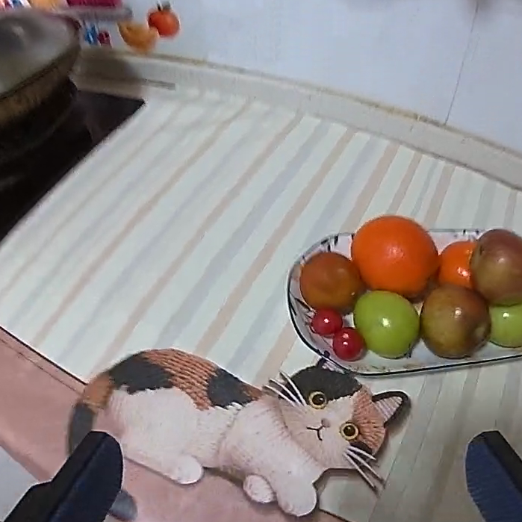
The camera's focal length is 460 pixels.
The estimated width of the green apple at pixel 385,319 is 55 mm.
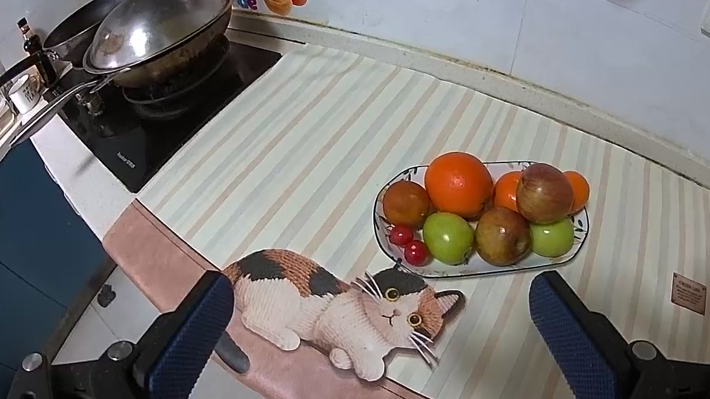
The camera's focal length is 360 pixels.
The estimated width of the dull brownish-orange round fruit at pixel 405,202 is 55 mm.
